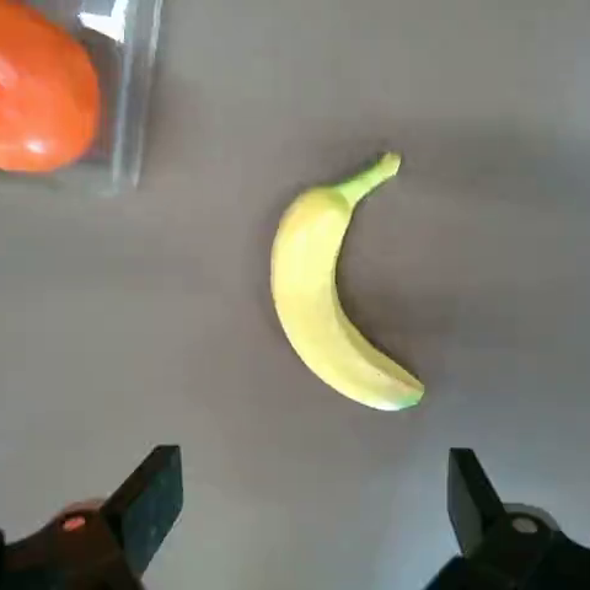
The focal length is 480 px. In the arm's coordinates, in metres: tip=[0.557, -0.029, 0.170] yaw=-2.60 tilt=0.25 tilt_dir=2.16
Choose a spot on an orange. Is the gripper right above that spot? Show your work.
Orange: at (15, 80)
Going straight down, the gripper lands at: (330, 292)
Gap right in the image ≈ -0.131 m
Gap up in the image ≈ 0.120 m
Image right, in the arm's axes = (cos(yaw), sin(yaw)) = (cos(-2.60), sin(-2.60)) = (-0.857, -0.516)
Image up, in the arm's axes = (-sin(yaw), cos(yaw)) = (0.516, -0.857)
Move = gap right × image right + gap up × image up = -0.131 × (-0.857, -0.516) + 0.120 × (0.516, -0.857) = (0.174, -0.035) m
Target = tip + move = (0.557, -0.029) + (0.174, -0.035) = (0.731, -0.064) m
Distance to move = √(0.174² + (-0.035)²) = 0.177 m
Lined up (within 0.02 m)? 0.177 ≥ 0.02, so no
